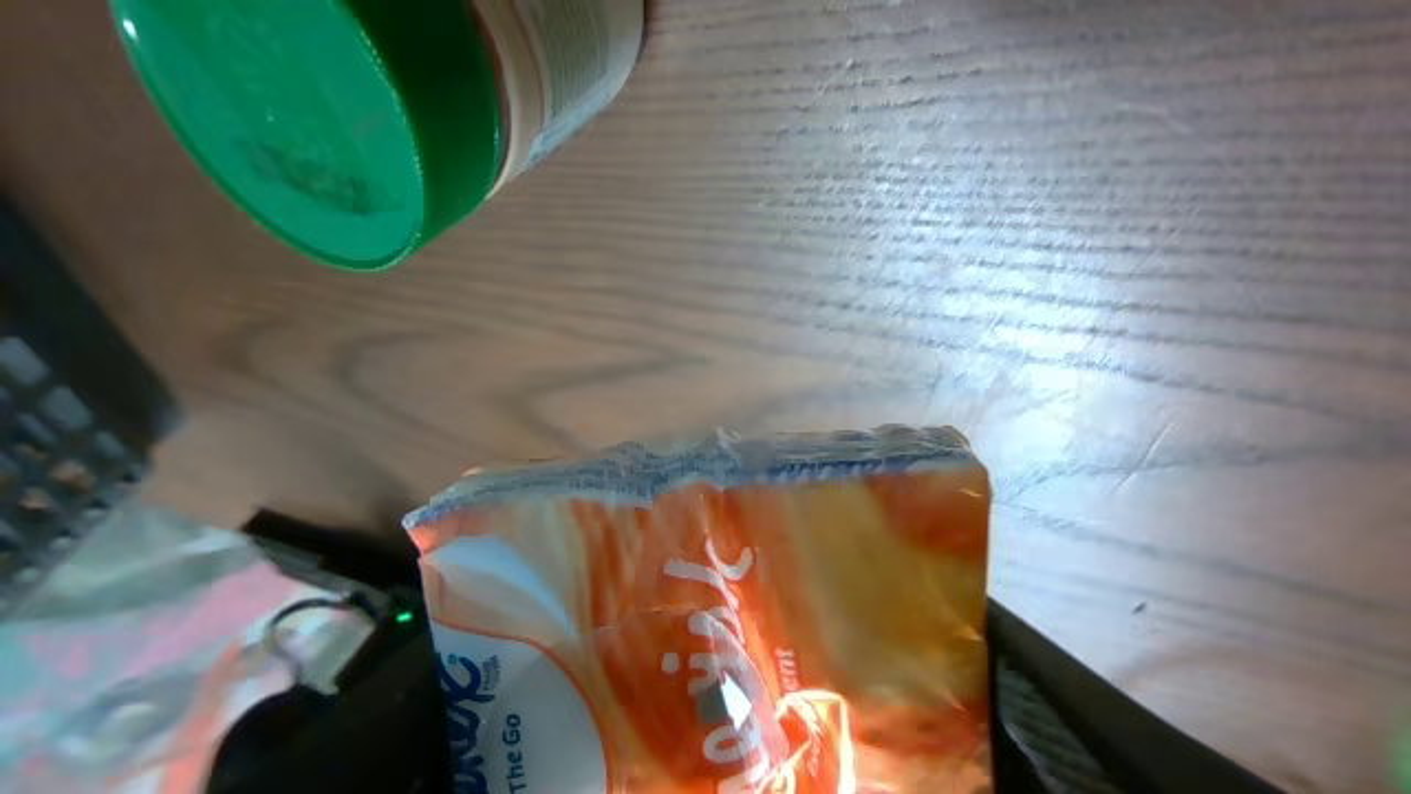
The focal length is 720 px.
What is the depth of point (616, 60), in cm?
17.2
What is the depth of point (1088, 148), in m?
0.151
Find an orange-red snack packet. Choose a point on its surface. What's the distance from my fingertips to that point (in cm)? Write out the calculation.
Where the fingertips would meet: pixel (697, 657), depth ~ 9.5 cm
Orange-red snack packet: pixel (708, 596), depth ~ 7.7 cm
Ahead = object depth - fingertip depth = 7.7 - 9.5 = -1.8 cm
Right of the fingertips ~ 0.1 cm
Down from the fingertips ~ -1.3 cm
Straight-line distance = sqrt(ahead**2 + right**2 + down**2) = sqrt((-1.8)**2 + 0.1**2 + (-1.3)**2) = 2.2 cm
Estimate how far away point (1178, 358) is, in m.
0.172
